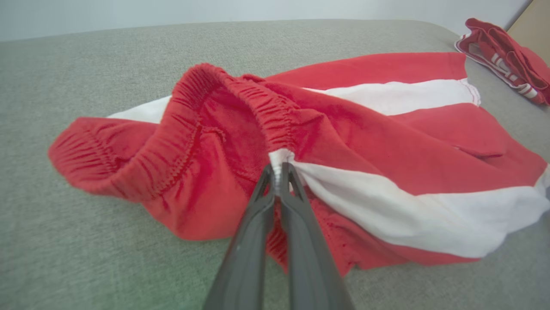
Could you work out the distance between the grey couch at (x=107, y=69) and pixel (x=216, y=71) (meters)?
Answer: 0.134
How far from the camera would you say the grey couch at (x=107, y=69) is (meters)?
Answer: 0.173
Depth reading at pixel (x=383, y=260) (meters)?
Answer: 0.115
What's the depth of pixel (x=135, y=170) in this frame (meters)?
Answer: 0.089
Is pixel (x=438, y=133) farther from the camera than pixel (x=113, y=39)?
Answer: No
How far is pixel (x=383, y=260) located from pixel (x=438, y=133) (meters)?
Answer: 0.096
Distance of pixel (x=356, y=230) from the lens (meters)?
Answer: 0.110
Judge whether pixel (x=216, y=71) lies more than 0.06 metres away from the camera.
Answer: Yes
